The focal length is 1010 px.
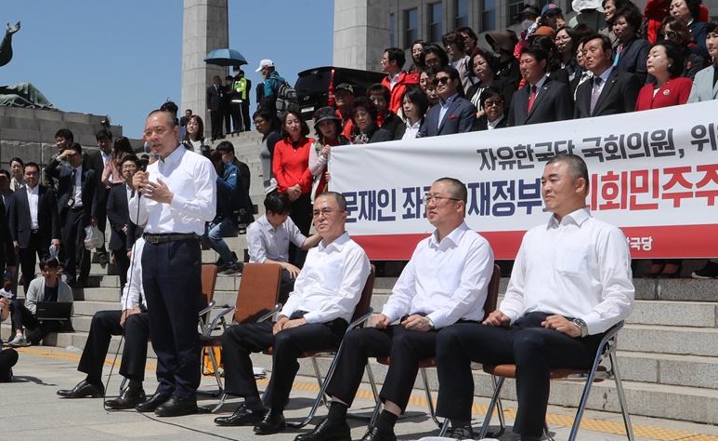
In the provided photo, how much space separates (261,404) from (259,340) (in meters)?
0.47

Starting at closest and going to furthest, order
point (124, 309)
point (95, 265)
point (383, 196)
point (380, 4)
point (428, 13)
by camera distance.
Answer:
point (124, 309) < point (383, 196) < point (95, 265) < point (380, 4) < point (428, 13)

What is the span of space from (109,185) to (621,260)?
10769 millimetres

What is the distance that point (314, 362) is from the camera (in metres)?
7.85

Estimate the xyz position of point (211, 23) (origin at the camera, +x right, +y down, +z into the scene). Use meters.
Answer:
(-4.52, -6.01, 31.15)

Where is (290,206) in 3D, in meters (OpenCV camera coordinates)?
(-0.75, -0.16, 11.15)

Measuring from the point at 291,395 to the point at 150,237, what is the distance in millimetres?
2115

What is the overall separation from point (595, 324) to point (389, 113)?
7126mm

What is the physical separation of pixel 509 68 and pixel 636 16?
2079 millimetres

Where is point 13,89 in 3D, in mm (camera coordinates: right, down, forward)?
(-9773, -3693, 29014)

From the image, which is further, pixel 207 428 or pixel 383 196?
pixel 383 196

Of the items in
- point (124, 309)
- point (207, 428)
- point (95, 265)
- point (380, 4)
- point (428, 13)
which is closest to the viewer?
point (207, 428)

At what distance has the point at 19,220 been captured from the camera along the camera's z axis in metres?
16.6

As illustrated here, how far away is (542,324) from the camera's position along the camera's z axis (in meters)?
5.78

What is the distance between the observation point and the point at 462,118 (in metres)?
10.7

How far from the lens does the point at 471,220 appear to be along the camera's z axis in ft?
32.4

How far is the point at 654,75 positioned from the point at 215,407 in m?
4.82

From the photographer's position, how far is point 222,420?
735 centimetres

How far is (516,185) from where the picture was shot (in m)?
9.44

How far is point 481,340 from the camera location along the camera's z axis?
6.00m

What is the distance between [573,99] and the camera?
32.2ft

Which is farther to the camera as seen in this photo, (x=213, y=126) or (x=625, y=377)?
(x=213, y=126)

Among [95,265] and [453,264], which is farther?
[95,265]
